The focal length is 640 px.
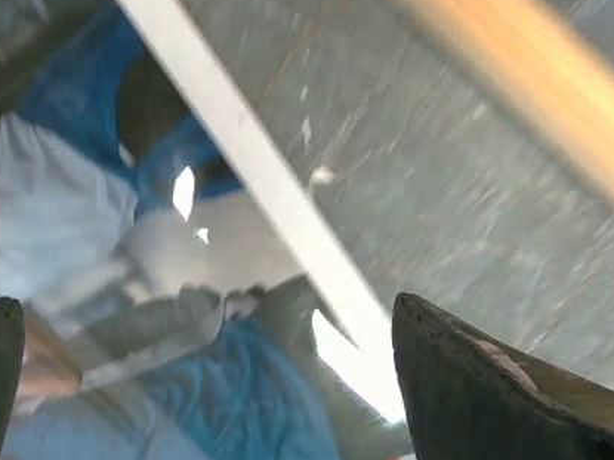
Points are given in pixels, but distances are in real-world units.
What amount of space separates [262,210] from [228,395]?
76mm

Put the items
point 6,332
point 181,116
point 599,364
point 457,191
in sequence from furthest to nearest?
point 599,364
point 457,191
point 181,116
point 6,332

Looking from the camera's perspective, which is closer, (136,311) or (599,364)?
(136,311)

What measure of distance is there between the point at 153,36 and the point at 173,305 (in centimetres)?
9.9

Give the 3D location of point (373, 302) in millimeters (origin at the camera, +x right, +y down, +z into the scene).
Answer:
(24, 27, 247)

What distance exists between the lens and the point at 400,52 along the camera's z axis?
22.8cm

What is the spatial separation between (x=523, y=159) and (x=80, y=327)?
175 millimetres

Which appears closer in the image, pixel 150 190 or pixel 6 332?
pixel 6 332

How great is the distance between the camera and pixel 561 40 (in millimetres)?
232

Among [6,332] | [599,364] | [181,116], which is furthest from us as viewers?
[599,364]

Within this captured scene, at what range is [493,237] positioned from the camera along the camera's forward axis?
24.7 centimetres

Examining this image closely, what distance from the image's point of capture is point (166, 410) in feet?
0.820

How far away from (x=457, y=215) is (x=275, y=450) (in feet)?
0.382

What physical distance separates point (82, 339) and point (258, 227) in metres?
0.082

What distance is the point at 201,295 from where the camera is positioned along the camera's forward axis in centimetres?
23.9

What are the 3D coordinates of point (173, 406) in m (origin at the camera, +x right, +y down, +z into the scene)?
(-0.053, 0.070, 0.250)

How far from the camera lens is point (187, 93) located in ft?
0.721

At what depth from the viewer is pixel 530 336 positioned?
25.9cm

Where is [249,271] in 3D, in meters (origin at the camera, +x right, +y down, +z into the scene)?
(-0.022, 0.015, 0.239)

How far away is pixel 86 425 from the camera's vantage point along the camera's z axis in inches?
9.78

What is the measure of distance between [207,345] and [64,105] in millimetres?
104

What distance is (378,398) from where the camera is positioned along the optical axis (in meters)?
0.257
